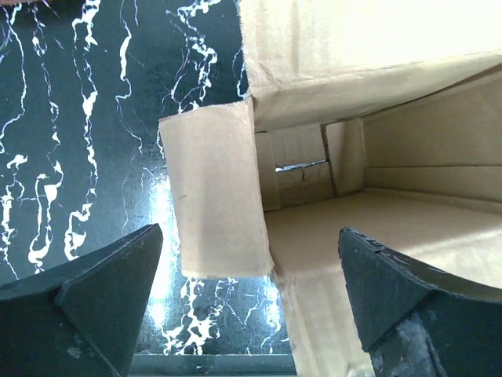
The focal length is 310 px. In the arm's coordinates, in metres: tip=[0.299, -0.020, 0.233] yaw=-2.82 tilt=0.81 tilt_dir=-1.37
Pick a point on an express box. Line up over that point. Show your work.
Express box: at (392, 220)
Where the gripper would land: (246, 228)
Gap right in the image ≈ 0.121 m
Gap up in the image ≈ -0.008 m (measured parallel to the ground, though from here the point appears above the landing spot)
Image right, in the arm's axes = (cos(yaw), sin(yaw)) = (cos(-2.82), sin(-2.82)) = (-0.949, -0.316)
Image up, in the arm's axes = (-sin(yaw), cos(yaw)) = (0.316, -0.949)
Move = gap right · image right + gap up · image up = 0.121 · (-0.949, -0.316) + (-0.008) · (0.316, -0.949) = (-0.117, -0.031) m
New position = tip + move = (0.299, -0.020) + (-0.117, -0.031) = (0.182, -0.051) m
Length of the move = √((-0.117)² + (-0.031)²) = 0.121 m
Lined up before the move (within 0.02 m)? 0.121 ≥ 0.02, so no
